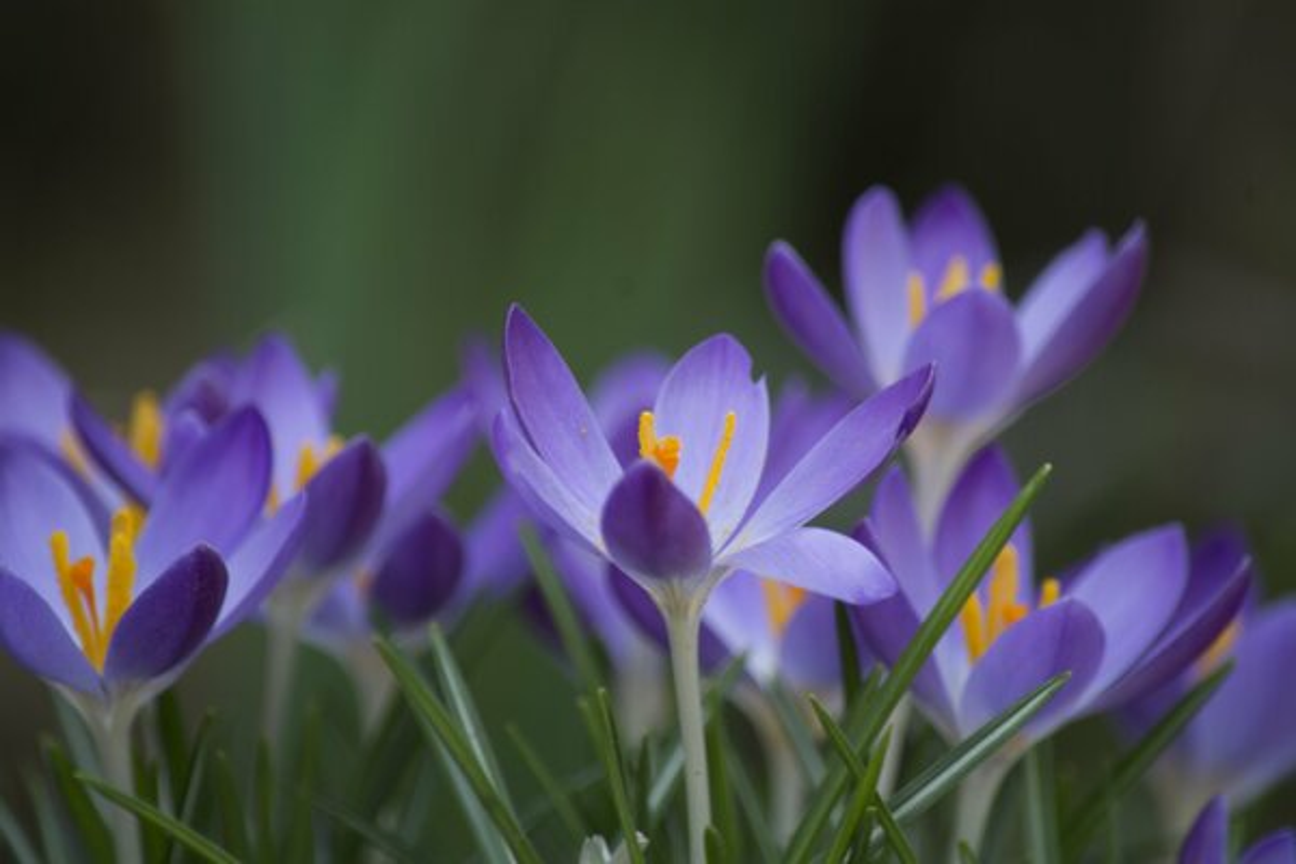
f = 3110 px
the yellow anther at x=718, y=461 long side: 12 mm
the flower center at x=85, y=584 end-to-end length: 18 mm
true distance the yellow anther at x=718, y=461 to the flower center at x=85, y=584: 76 mm
